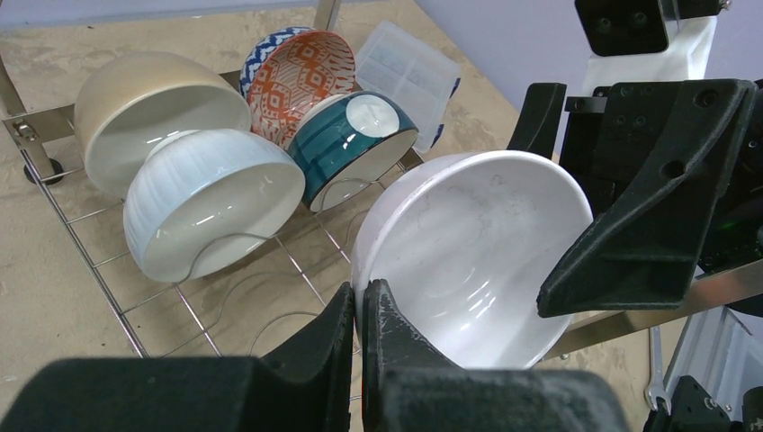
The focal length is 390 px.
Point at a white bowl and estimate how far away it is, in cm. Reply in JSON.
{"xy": [218, 184], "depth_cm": 21.2}
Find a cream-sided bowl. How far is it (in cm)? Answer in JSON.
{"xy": [155, 94], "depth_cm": 23.3}
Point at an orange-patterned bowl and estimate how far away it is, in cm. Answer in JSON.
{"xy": [306, 74], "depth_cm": 38.3}
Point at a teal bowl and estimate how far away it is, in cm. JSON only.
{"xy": [356, 135], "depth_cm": 27.7}
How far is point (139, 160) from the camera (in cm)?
27.3
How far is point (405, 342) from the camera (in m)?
0.09
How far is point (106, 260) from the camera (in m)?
0.30
